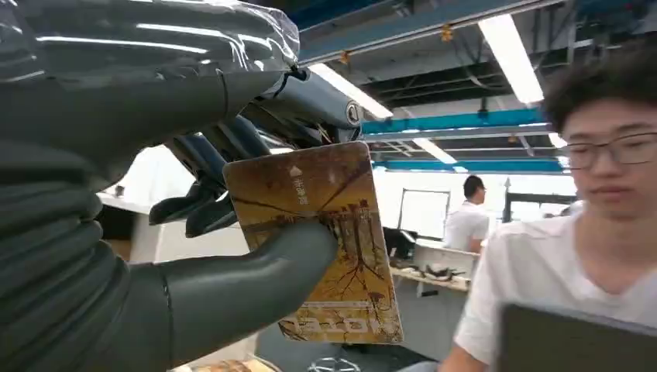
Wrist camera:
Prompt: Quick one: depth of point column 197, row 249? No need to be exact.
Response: roughly 48 cm

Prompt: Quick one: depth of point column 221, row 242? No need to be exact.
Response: roughly 50 cm

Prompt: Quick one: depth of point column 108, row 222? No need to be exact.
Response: roughly 95 cm

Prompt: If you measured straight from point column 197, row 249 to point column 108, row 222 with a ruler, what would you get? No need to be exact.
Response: roughly 65 cm

